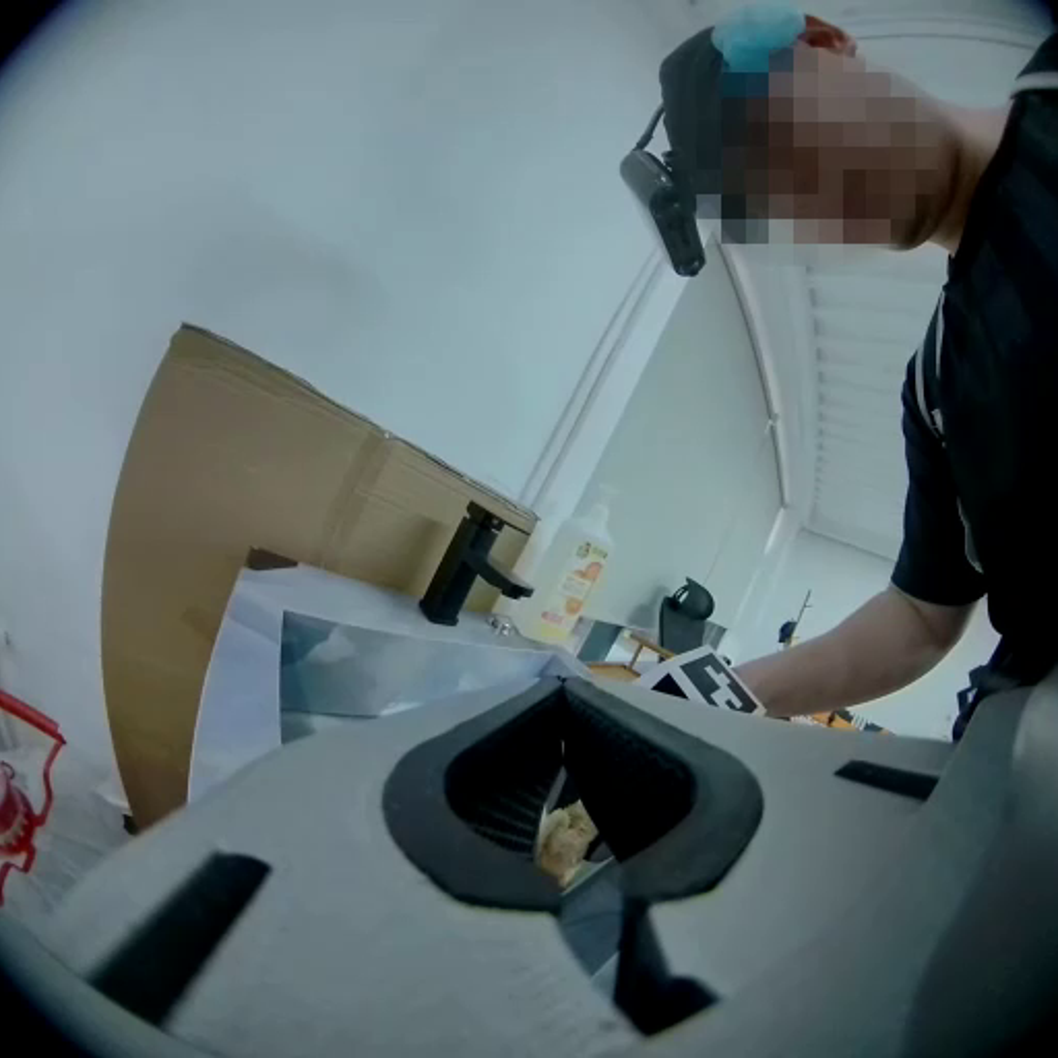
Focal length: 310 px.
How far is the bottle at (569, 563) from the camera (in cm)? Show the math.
Actual size: about 10.5 cm
Edge pixels: (546, 550), (598, 579)
Size in the image = sqrt((598 - 546)^2 + (579 - 550)^2) = 60 px
Depth = focal length * actual size / size in the image = 310 * 10.5 / 60 = 54.2 cm
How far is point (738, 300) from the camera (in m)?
1.418
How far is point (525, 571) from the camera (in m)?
0.563
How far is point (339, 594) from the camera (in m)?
0.326
